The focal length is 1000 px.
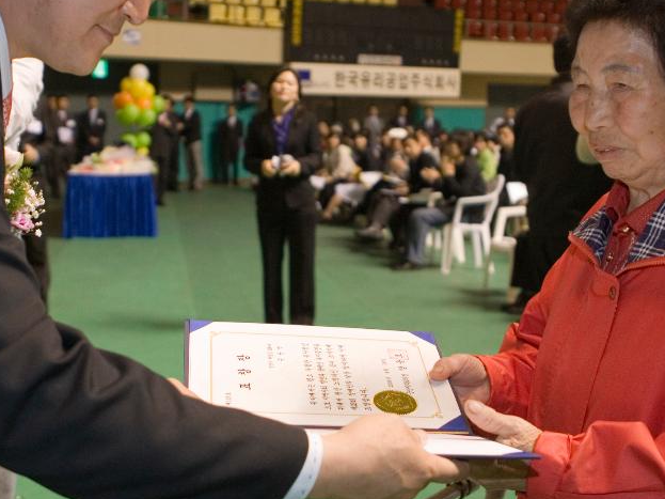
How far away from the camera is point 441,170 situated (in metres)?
11.1

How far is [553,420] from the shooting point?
1.62m

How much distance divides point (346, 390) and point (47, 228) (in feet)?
36.4

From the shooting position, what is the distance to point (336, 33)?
18984 millimetres

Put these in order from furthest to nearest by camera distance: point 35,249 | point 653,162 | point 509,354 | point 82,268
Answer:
point 82,268 → point 35,249 → point 509,354 → point 653,162

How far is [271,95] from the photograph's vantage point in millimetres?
6774

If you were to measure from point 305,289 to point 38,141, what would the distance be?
7648mm

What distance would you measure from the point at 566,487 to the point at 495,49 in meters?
20.4

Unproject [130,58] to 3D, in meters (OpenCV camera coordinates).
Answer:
(-3.90, -3.69, 18.98)

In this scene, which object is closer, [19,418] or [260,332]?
[19,418]

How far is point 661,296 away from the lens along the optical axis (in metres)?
1.47

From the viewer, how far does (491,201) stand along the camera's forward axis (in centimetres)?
1019

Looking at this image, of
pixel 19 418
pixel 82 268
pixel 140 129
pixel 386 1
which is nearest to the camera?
pixel 19 418

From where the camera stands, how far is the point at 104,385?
44.0 inches

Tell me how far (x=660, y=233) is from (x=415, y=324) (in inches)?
237

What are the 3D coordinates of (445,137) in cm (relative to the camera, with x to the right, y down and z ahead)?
(153, -152, 1350)

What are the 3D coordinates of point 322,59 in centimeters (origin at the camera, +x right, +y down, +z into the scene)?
(-18, -362, 1885)

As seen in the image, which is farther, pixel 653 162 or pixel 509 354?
pixel 509 354

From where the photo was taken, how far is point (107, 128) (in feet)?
64.3

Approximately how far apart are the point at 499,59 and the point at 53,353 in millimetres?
20705

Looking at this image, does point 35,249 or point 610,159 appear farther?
point 35,249

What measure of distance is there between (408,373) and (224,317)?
19.7ft

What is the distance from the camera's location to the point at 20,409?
41.8 inches
